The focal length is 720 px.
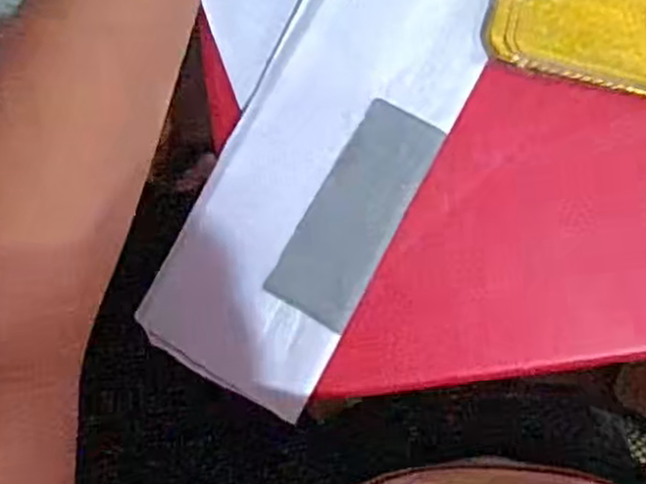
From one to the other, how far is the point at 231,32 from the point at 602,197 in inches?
7.94

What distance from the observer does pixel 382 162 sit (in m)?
0.34

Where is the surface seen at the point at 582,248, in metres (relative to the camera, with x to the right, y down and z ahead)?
(0.131, 0.002, 0.353)

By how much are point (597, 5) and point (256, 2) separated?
0.17 m

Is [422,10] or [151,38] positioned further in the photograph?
[422,10]

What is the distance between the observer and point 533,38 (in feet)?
1.06

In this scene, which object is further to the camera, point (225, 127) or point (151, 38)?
point (225, 127)

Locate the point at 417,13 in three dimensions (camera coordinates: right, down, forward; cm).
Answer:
(4.6, -11.1, 33.9)

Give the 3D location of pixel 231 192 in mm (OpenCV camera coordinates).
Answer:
(-43, -25, 346)

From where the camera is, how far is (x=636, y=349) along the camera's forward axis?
35.5 centimetres

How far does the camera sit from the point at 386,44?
339mm

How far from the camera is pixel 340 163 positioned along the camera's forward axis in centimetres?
34.0

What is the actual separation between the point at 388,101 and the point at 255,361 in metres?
0.14

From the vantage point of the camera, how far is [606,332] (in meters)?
0.36

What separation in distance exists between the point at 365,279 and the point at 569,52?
0.14m

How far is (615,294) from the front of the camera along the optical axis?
0.35 m

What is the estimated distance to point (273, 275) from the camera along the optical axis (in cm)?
33.9

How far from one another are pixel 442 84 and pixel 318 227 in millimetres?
91

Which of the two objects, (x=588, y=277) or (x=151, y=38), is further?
(x=588, y=277)

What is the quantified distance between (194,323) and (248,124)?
9.9 cm

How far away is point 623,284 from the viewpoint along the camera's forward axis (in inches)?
13.87
